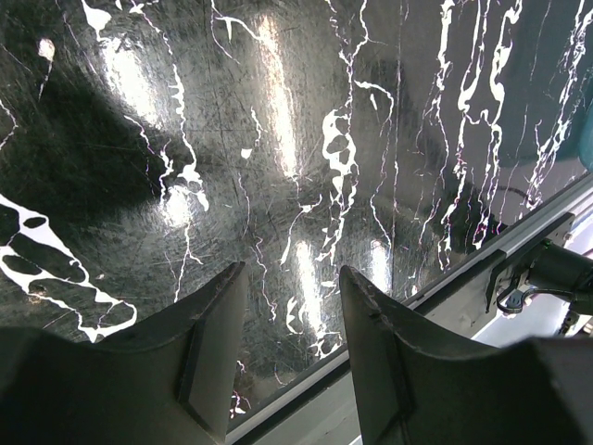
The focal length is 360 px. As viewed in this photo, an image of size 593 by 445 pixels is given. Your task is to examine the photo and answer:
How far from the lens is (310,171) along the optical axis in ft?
0.71

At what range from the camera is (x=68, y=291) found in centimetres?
16.3

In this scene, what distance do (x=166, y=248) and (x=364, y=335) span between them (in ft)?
0.39

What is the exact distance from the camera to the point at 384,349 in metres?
0.08

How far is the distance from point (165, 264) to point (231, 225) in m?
0.04

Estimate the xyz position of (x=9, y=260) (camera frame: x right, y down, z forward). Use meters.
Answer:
(-0.117, 0.014, 0.145)

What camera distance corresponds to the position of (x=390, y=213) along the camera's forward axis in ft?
0.92

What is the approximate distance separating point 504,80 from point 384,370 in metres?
0.31

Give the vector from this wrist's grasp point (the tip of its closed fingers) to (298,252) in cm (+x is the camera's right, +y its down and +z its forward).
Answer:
(0.2, -0.2, 8.9)

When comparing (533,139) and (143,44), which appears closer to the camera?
(143,44)

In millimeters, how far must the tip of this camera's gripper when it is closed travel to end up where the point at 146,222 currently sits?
76

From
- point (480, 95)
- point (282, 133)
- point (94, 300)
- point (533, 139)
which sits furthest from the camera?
point (533, 139)

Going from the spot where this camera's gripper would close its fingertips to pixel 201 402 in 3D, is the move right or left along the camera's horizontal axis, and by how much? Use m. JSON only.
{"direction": "left", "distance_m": 0.020}

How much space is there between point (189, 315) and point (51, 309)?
11.3cm

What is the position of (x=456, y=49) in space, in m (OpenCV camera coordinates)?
(0.110, -0.122, 0.248)

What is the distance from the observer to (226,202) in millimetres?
192

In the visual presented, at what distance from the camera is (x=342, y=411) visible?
0.36 metres

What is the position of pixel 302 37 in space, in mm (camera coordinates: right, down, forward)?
(2, -94, 179)

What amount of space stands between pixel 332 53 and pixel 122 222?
0.14m

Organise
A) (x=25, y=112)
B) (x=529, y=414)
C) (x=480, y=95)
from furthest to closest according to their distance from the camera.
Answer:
(x=480, y=95)
(x=25, y=112)
(x=529, y=414)

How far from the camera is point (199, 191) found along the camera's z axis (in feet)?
0.59

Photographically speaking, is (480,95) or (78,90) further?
(480,95)

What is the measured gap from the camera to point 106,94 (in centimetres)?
14.1

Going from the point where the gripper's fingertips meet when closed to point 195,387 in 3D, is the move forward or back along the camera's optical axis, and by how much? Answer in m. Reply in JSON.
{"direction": "back", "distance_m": 0.072}

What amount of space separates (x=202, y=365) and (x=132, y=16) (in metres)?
0.13

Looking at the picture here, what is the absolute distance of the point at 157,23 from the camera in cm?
14.1
